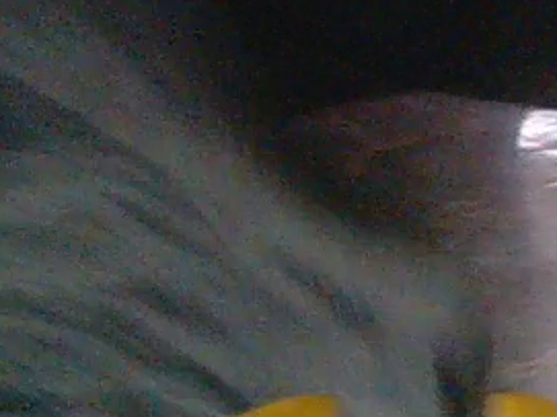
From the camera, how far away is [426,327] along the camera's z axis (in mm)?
139

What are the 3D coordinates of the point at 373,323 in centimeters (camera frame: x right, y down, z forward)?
(1.7, 2.0, 14.3)

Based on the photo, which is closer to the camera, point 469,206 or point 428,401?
point 469,206

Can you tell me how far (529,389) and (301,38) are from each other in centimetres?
8.2

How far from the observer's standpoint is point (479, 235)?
12.9cm

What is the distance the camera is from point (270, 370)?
16.3 cm

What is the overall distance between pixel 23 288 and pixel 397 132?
9.0cm

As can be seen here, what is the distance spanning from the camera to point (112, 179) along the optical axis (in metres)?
0.143

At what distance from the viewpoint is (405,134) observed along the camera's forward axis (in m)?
0.121

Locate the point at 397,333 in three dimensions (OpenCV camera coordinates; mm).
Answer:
(21, 22, 143)

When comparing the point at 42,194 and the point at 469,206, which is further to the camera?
the point at 42,194

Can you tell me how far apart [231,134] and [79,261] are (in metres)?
0.050

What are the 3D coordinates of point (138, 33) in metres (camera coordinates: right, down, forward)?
(-0.020, -0.026, 0.120)

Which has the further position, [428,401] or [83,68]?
[428,401]

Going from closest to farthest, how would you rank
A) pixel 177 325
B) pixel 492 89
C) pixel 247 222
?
1. pixel 492 89
2. pixel 247 222
3. pixel 177 325

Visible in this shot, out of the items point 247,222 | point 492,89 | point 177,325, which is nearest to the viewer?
point 492,89

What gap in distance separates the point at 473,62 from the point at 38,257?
3.79 inches

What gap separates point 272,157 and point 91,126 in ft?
0.103

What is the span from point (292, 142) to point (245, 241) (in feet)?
0.080

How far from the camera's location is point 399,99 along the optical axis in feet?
0.384

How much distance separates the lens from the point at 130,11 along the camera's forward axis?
0.385 ft

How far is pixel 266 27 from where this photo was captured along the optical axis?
0.364ft

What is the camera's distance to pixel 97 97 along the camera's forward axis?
13.1 cm
